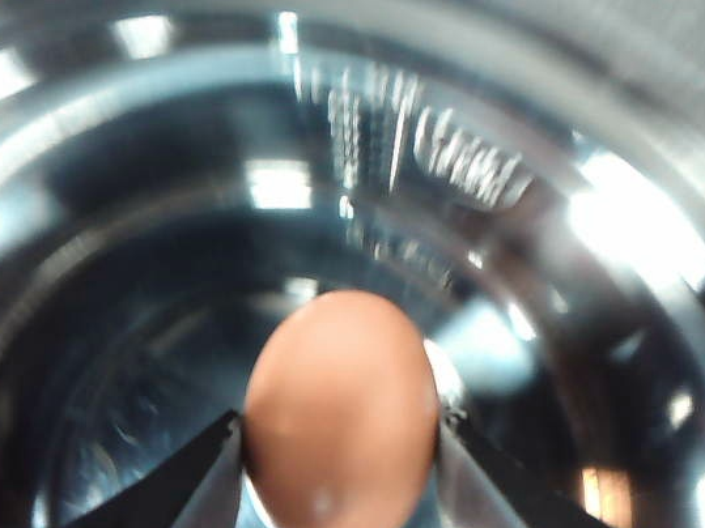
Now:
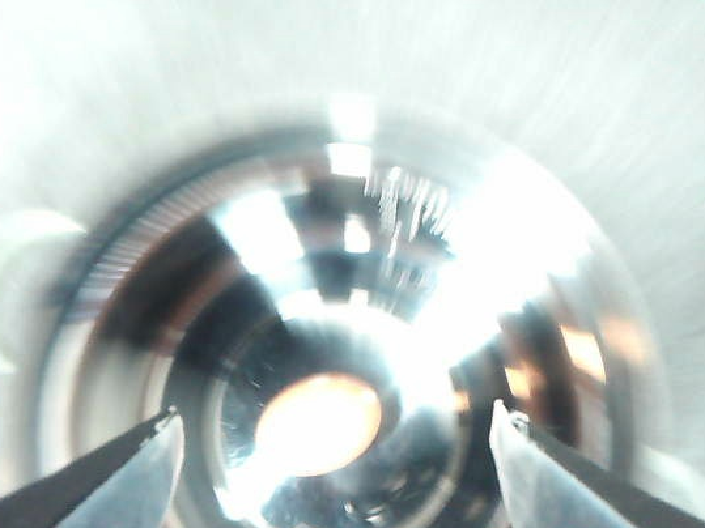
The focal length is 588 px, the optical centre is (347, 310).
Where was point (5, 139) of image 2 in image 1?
out of view
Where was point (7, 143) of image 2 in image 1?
out of view
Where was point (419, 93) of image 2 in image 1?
out of view
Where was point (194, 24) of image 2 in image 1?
out of view
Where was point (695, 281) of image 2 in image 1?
out of view
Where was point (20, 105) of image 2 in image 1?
out of view
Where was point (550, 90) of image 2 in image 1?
out of view
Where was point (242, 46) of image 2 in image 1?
out of view
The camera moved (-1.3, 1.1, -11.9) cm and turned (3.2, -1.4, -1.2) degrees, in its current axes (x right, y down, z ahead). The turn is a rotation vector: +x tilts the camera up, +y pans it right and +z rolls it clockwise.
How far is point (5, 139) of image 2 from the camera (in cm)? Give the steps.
In image 1: out of view, so can't triangulate
Estimated depth ≈ 38.1 cm
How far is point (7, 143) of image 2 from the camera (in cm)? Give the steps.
In image 1: out of view, so can't triangulate
Estimated depth ≈ 38.0 cm
